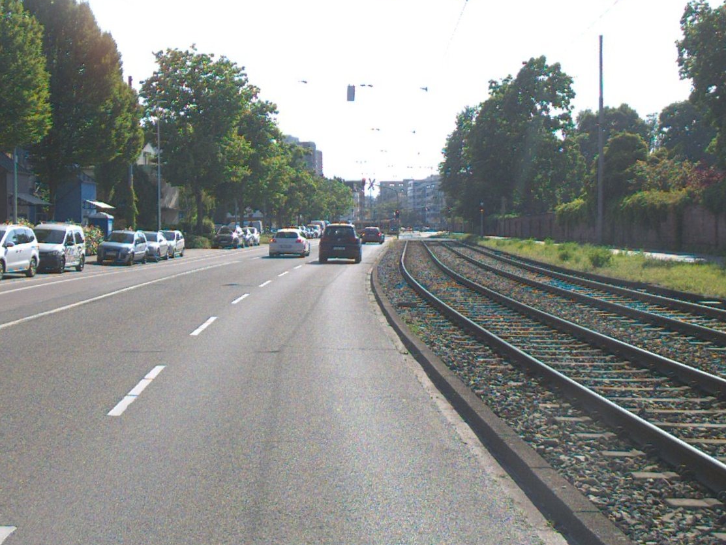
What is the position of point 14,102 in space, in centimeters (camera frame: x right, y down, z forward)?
(-1442, -670, 4267)

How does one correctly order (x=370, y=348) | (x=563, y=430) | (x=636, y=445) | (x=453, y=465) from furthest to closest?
(x=370, y=348)
(x=563, y=430)
(x=636, y=445)
(x=453, y=465)

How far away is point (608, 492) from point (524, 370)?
521 cm

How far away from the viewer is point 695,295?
72.4 ft

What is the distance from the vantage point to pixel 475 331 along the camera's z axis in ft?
50.2

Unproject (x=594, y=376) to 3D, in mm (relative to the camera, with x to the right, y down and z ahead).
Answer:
(2396, 1025, 11143)

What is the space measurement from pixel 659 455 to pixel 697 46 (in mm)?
38694

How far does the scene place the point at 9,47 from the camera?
43087 millimetres

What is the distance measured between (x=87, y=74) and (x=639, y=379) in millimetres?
46050

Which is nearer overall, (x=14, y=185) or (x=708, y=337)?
(x=708, y=337)

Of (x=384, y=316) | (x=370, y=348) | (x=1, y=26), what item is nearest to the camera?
(x=370, y=348)

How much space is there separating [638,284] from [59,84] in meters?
35.2

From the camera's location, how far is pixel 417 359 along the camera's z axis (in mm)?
12369

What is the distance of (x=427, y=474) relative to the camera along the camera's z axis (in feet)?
21.8

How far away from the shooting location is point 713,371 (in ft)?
38.7

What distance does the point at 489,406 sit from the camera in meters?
8.70

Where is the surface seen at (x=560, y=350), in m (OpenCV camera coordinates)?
(2.52, 0.95, 13.71)

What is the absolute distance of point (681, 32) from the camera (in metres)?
43.7

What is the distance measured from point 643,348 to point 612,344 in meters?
1.28

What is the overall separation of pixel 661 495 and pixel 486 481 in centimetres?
100

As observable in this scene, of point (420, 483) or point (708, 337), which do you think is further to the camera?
point (708, 337)

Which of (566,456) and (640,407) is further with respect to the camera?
(640,407)

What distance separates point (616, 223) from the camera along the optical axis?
59.7 meters
